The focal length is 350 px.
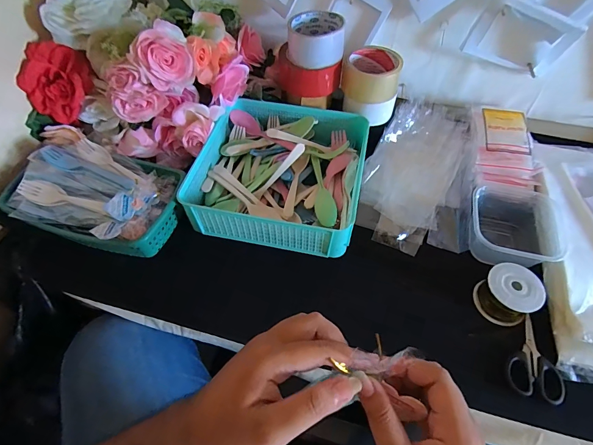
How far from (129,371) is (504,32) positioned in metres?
0.757

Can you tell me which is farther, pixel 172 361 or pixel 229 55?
pixel 229 55

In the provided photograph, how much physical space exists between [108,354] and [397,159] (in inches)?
21.30

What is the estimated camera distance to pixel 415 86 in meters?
0.664

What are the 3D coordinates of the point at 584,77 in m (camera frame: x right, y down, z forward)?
(0.471, -0.236, 0.567)

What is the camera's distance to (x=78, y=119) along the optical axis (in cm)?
58.1

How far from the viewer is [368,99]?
0.581 m

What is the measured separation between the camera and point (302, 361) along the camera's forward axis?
9.64 inches

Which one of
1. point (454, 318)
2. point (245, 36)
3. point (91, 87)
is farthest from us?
point (245, 36)

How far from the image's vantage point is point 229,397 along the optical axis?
0.236 m

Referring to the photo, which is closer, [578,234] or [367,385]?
[367,385]

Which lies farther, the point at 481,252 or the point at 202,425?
the point at 481,252

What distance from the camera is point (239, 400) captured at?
0.763ft

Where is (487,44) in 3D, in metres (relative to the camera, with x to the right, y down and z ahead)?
(0.311, -0.289, 0.565)

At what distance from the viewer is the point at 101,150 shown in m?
0.554

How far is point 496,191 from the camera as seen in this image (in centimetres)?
56.2

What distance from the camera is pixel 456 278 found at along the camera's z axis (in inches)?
19.91

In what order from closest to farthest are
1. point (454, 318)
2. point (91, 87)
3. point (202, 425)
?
point (202, 425) < point (454, 318) < point (91, 87)

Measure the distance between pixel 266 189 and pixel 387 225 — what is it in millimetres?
196

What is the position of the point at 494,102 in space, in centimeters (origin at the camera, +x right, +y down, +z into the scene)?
(36.3, -22.0, 63.7)

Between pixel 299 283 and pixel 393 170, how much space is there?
262 millimetres

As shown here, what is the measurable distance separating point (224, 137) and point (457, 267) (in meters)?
0.430

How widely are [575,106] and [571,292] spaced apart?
36.7 cm
